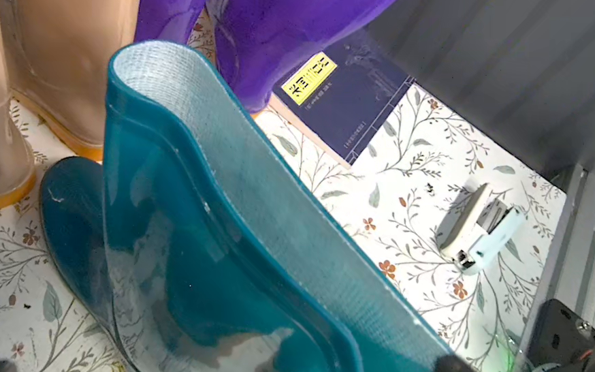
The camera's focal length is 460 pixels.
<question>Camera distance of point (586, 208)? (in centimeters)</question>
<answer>roughly 63.9 centimeters</answer>
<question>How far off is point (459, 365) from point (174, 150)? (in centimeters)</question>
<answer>roughly 11.2 centimeters</answer>
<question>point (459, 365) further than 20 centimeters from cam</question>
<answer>no</answer>
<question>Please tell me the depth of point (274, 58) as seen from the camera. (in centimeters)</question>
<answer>roughly 41.5 centimeters</answer>
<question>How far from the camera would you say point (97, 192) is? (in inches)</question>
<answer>roughly 14.6 inches</answer>
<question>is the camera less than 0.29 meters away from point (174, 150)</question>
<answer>yes</answer>
